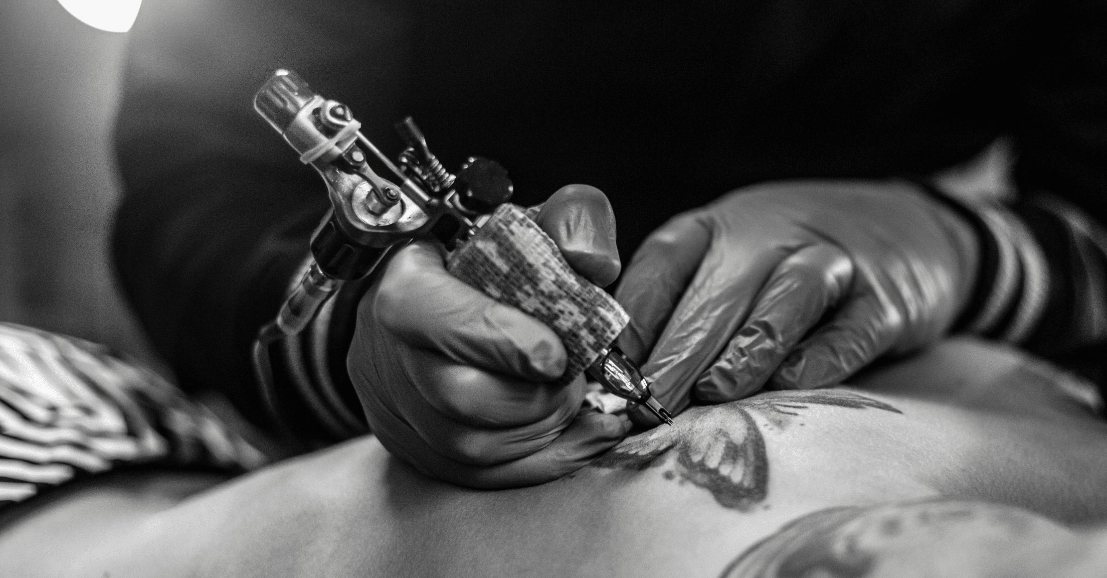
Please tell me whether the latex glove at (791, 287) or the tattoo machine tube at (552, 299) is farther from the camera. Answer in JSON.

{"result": "latex glove"}

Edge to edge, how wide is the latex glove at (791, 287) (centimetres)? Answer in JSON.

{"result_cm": 9.2}

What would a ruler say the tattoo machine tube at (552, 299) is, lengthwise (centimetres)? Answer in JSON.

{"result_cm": 8.2}

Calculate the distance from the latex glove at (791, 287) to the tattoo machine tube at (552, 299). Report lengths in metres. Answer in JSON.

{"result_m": 0.136}

